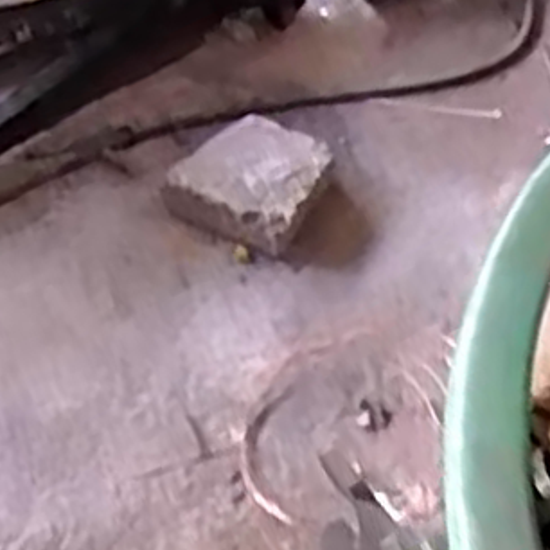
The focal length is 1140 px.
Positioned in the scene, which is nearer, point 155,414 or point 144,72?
point 155,414

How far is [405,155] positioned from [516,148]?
146 mm

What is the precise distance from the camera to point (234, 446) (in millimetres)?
1116

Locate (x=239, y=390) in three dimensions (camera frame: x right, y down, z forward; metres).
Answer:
(-0.036, 0.116, 1.163)

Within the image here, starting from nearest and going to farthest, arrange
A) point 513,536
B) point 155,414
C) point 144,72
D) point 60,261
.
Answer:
point 513,536 < point 155,414 < point 60,261 < point 144,72

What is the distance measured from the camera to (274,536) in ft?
3.46

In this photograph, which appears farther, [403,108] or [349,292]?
[403,108]

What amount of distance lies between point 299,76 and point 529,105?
30.8cm

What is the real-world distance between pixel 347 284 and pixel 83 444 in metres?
0.35

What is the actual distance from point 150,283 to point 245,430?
0.683 feet

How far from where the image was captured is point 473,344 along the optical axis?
19.66 inches

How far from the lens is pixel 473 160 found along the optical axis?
1440 mm

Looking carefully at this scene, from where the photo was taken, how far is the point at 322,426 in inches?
45.31

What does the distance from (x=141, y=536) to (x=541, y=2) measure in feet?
3.33

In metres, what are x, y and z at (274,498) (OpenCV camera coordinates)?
(-0.001, 0.207, 1.081)

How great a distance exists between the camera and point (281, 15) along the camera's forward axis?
1.56 m

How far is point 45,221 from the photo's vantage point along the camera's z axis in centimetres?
129.7

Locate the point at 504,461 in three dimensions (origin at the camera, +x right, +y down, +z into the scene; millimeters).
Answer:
(92, 74, 470)

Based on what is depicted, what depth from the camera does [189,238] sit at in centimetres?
129.7

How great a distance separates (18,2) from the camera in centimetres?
125.6

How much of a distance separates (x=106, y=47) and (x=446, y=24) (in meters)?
0.52

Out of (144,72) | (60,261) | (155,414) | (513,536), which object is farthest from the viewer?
(144,72)

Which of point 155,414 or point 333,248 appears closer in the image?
point 155,414
